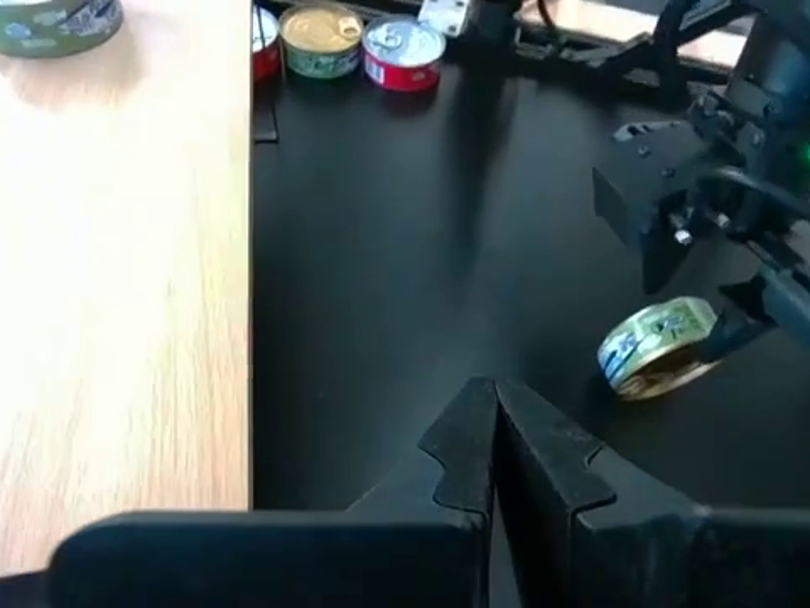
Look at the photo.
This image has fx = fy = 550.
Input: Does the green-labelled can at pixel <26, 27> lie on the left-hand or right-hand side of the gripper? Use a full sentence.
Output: Relative to my fingers, the green-labelled can at pixel <26, 27> is on my left.
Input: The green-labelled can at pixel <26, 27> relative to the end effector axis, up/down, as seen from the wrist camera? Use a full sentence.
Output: Measured in the wrist cam image, the green-labelled can at pixel <26, 27>'s vertical distance from the end effector's aim line is 10.0 centimeters up.
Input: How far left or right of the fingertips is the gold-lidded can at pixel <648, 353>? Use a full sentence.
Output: The left/right gap between the gripper fingers and the gold-lidded can at pixel <648, 353> measures 11.6 centimeters right.
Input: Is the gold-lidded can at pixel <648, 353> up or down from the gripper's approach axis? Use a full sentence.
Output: For pointing at the gold-lidded can at pixel <648, 353>, the required vertical shift in the gripper frame is down.
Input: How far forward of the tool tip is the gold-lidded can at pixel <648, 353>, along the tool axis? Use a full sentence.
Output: The gold-lidded can at pixel <648, 353> lies ahead of the gripper tips, along the gripper axis, by 21.8 centimeters.
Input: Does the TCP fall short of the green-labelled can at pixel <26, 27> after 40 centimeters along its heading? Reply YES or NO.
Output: NO
